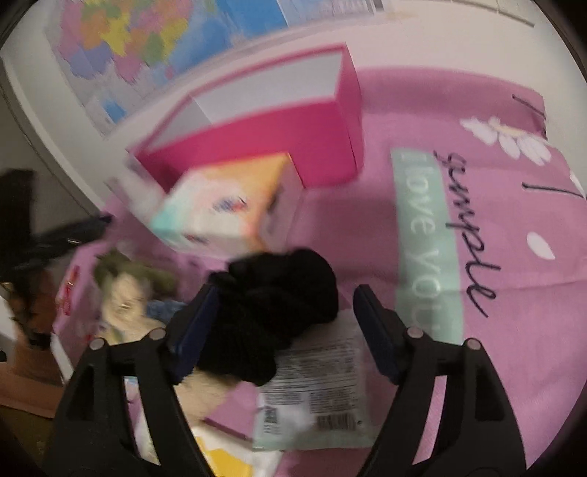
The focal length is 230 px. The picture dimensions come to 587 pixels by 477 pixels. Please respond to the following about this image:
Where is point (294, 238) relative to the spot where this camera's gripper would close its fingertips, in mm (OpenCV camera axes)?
(6, -31, 66)

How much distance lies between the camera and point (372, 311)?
0.09 meters

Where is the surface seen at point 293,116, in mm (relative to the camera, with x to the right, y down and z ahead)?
(6, -87, 155)

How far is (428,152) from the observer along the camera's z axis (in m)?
0.20

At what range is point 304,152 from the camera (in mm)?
184

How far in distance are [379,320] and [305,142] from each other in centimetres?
14.5

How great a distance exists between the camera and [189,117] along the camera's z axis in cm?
33.7

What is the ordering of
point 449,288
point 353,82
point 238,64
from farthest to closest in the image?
point 238,64 > point 353,82 > point 449,288

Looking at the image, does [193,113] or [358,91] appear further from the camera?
[193,113]

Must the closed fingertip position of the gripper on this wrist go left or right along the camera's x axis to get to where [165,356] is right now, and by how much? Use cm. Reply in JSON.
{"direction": "left", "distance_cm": 4.4}

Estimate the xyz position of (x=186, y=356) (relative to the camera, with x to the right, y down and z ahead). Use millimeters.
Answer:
(-36, 45, 67)

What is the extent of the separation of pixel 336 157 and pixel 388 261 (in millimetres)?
95

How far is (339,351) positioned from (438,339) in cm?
6.6

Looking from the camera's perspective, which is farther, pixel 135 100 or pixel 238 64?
pixel 135 100

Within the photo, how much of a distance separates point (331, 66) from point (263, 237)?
0.26 m

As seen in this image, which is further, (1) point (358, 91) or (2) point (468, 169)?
(1) point (358, 91)

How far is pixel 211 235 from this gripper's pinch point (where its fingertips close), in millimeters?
75

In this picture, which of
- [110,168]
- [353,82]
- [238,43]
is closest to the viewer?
[353,82]

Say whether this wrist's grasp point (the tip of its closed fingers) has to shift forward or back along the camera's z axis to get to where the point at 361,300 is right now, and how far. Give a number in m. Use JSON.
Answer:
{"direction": "back", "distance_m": 0.032}

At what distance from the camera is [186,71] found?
344mm

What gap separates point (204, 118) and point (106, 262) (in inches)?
12.10

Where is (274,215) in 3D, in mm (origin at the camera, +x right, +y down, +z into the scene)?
(-8, -12, 168)

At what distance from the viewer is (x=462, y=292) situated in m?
0.12

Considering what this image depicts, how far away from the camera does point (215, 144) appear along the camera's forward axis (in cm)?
19.9

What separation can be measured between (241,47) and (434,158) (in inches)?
13.64

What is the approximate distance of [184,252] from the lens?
22.4 cm

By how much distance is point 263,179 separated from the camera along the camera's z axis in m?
0.17
